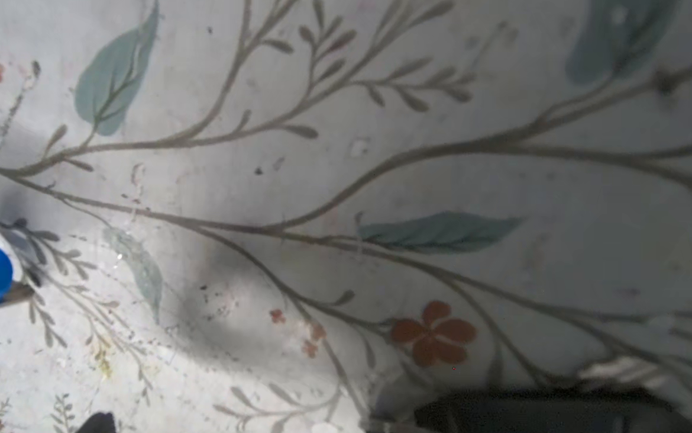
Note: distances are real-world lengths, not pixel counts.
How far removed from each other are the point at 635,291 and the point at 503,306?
0.021 m

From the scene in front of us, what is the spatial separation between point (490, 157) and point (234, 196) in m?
0.052

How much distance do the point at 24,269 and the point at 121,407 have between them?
1.95 inches

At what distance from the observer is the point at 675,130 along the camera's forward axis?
0.081 metres

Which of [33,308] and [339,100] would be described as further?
[33,308]

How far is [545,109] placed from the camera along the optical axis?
0.266ft

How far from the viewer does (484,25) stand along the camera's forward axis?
0.254ft

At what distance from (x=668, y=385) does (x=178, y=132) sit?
109 mm

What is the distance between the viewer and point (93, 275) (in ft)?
0.321

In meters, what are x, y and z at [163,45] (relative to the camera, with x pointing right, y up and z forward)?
(-0.040, 0.035, 0.080)

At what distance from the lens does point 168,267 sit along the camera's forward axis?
0.313 feet

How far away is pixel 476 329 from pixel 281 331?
0.140 ft

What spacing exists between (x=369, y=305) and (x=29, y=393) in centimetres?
11.8

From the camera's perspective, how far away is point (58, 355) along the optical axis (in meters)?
0.107

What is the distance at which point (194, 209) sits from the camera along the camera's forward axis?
0.090 meters

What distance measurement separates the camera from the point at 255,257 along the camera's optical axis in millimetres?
93

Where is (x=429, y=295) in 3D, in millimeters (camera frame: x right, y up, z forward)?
(16, -16, 93)

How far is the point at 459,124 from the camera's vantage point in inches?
3.24

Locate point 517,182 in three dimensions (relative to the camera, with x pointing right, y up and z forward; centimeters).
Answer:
(3.0, 0.6, 8.5)

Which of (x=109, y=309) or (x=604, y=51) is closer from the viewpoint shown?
(x=604, y=51)
